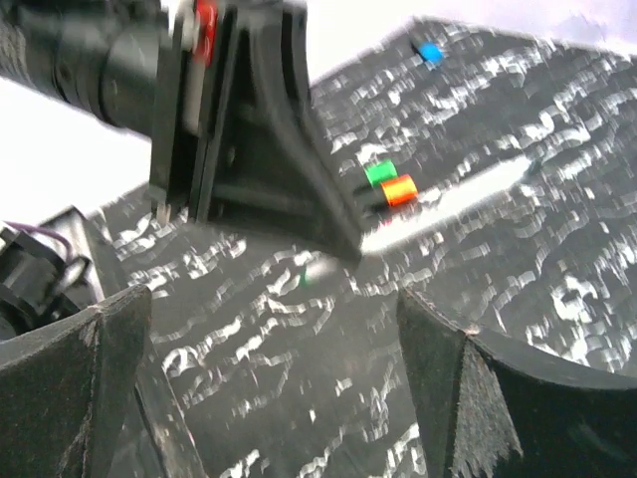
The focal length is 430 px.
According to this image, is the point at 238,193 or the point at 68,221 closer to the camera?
the point at 238,193

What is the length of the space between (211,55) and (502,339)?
13.1 centimetres

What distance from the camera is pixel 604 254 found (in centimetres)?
39.1

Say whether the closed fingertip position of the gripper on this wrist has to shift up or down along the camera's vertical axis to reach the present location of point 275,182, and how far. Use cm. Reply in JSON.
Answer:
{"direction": "up", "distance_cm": 4.5}

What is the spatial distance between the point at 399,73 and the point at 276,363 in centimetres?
53.9

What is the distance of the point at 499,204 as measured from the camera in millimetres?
464

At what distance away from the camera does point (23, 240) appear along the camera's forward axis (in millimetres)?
393

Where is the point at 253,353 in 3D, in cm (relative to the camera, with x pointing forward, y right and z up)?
(41.0, -6.3, -10.9)

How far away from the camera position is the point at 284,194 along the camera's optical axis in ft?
0.645

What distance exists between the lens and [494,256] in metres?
0.419

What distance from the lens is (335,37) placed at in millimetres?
804

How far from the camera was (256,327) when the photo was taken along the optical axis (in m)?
0.431

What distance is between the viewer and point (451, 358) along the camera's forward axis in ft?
0.330

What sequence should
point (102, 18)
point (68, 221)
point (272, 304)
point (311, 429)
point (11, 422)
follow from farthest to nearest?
point (68, 221)
point (272, 304)
point (311, 429)
point (102, 18)
point (11, 422)

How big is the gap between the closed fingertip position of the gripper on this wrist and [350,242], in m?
0.067

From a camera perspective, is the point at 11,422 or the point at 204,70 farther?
the point at 204,70

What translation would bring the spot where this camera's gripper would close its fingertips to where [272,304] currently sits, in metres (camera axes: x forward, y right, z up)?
(0.299, -0.033, -0.049)

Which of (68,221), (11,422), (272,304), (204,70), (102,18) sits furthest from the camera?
(68,221)

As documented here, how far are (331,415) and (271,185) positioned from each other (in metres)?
0.228

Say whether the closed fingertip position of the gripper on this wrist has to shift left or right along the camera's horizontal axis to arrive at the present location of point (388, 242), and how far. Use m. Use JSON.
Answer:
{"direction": "right", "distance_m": 0.050}

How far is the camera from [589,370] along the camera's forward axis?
76mm

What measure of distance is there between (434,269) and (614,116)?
11.84 inches

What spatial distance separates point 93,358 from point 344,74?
0.754m

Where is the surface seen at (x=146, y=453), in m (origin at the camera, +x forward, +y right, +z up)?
(0.365, -0.150, -0.187)

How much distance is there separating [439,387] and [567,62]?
0.665 meters

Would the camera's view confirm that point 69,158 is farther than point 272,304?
Yes

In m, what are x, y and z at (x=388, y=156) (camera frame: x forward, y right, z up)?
(0.570, 0.091, 0.107)
